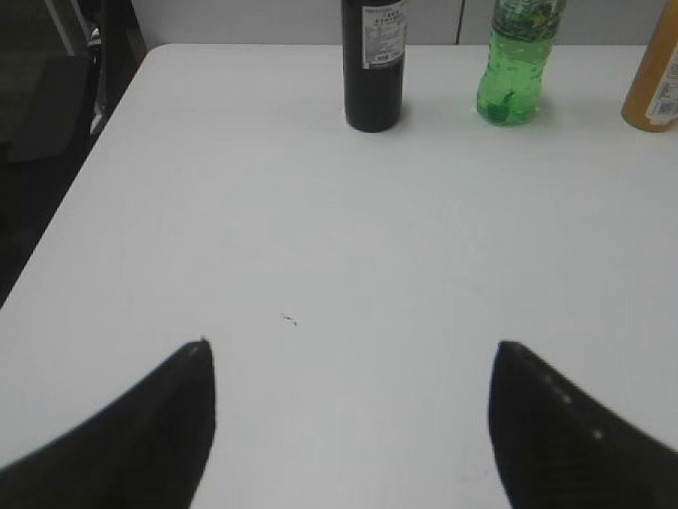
If I'm looking through this camera, how far away is the point at (422,329)? Roughly is fine. 39 centimetres
camera to the point at (178,441) distance pls
Roughly is fine. 10 centimetres
Is the point at (155,409) nearer the camera than the point at (351,72), or is it the reverse? the point at (155,409)
Does the point at (18,172) sit beyond the 26 centimetres mark from the camera? Write 1 for yes and 0 for no. 1
